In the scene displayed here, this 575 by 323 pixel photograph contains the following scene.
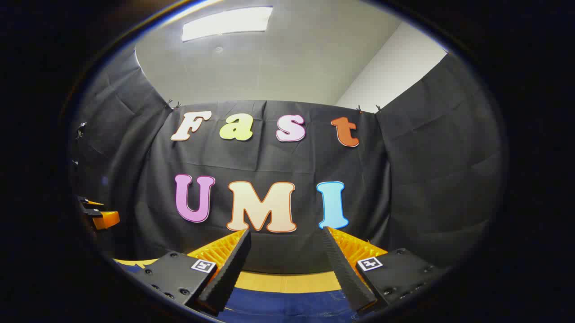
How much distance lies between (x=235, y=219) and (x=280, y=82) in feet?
6.96

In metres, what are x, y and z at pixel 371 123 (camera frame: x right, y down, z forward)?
(0.682, -0.390, 0.992)

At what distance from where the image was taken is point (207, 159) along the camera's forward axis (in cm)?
75.1

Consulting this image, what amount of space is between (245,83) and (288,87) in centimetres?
67.5

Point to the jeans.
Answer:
(287, 307)

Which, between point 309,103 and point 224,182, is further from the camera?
point 309,103

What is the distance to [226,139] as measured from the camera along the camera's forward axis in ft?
2.67

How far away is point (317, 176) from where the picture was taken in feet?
2.54

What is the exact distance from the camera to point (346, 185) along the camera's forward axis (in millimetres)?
770

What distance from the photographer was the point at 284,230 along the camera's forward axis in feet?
2.14

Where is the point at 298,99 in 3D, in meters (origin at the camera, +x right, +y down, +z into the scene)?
(0.189, -1.309, 2.281)

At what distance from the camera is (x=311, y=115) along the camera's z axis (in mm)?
937

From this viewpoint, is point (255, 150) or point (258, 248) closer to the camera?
point (258, 248)

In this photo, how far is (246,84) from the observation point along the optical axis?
1813 millimetres

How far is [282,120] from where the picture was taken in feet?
2.90

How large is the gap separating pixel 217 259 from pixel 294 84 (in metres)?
2.37

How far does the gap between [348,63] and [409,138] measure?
1.59 meters

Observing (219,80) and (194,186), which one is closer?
(194,186)
